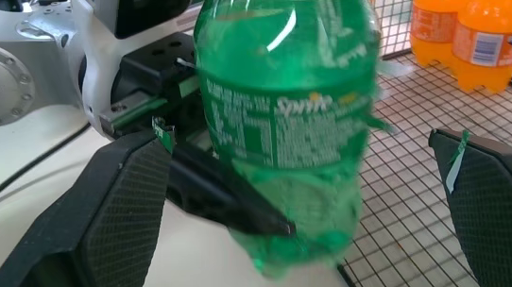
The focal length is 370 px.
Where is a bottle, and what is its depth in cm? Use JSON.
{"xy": [286, 106], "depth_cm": 11.5}
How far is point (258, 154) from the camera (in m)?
0.127
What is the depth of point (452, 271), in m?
0.225
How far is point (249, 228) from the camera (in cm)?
12.2
